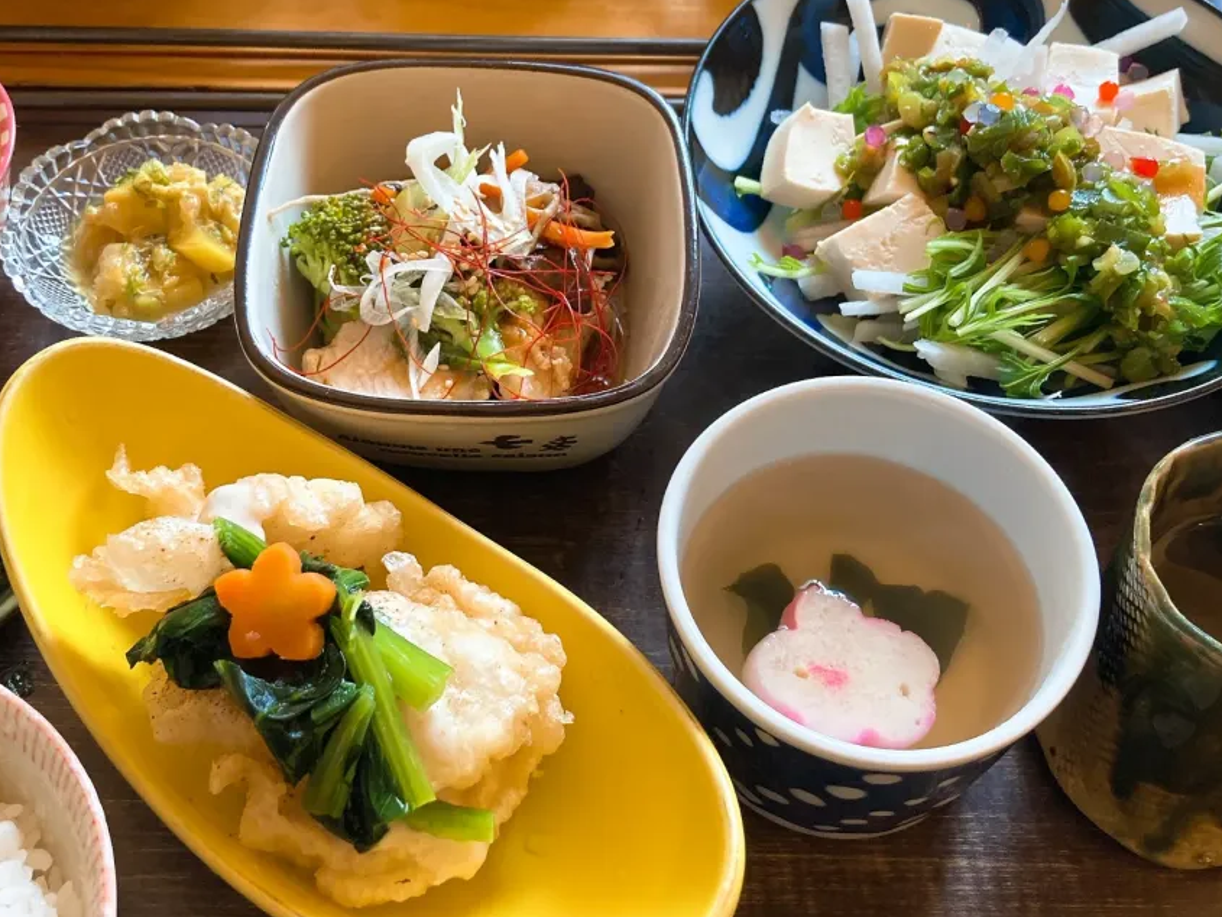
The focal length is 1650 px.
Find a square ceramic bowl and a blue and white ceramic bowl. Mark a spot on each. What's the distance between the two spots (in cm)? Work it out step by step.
Square ceramic bowl: at (556, 139), depth: about 47.4 cm
Blue and white ceramic bowl: at (945, 456), depth: about 38.8 cm
Gap across the image: about 12.5 cm
Depth gap = 47.4 - 38.8 = 8.6 cm
Straight-line distance = sqrt(gap across the image^2 + depth gap^2) = sqrt(12.5^2 + 8.6^2) = 15.2 cm
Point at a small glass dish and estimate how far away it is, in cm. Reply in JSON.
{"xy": [81, 187], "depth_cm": 49.5}
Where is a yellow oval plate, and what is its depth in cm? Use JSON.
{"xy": [577, 825], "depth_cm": 37.0}
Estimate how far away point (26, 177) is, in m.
0.486
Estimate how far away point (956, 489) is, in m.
0.391
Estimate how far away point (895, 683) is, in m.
0.375
